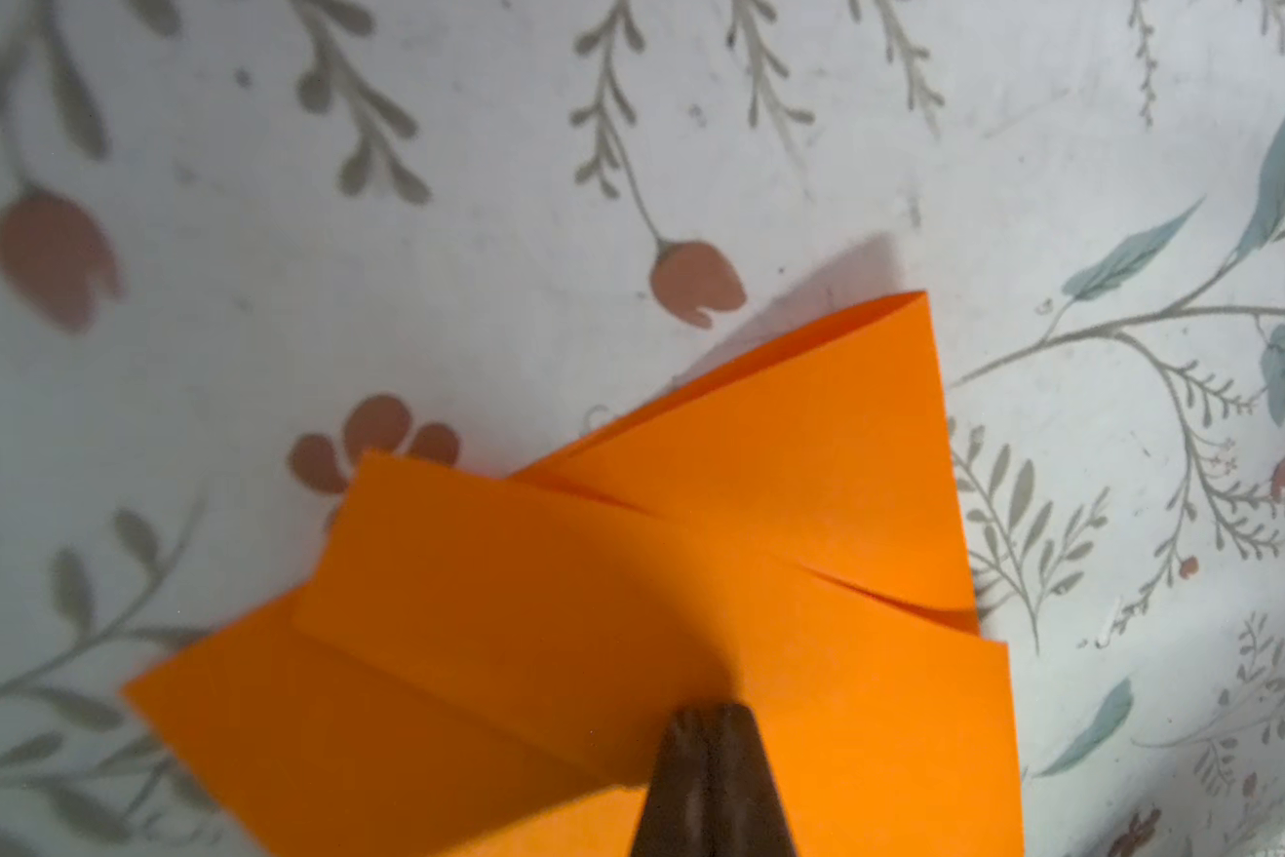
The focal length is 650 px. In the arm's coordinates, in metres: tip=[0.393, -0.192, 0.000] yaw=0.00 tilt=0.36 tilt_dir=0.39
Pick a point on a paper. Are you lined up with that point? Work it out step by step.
Paper: pixel (454, 837)
Going straight down, the gripper lands at: (700, 726)
Gap right in the image ≈ -0.035 m
Gap up in the image ≈ -0.003 m
Image right, in the arm's axes = (cos(yaw), sin(yaw)) = (cos(0.00), sin(0.00)) = (1.000, 0.000)
Image up, in the arm's axes = (-sin(yaw), cos(yaw)) = (0.000, 1.000)
Move = gap right * image right + gap up * image up = -0.035 * (1.000, 0.000) + (-0.003) * (0.000, 1.000) = (-0.035, -0.003) m
Goal = tip + move = (0.393, -0.192) + (-0.035, -0.003) = (0.358, -0.195) m
Length of the move = sqrt((-0.035)^2 + (-0.003)^2) = 0.035 m
Lined up (within 0.02 m)? 0.035 >= 0.02, so no
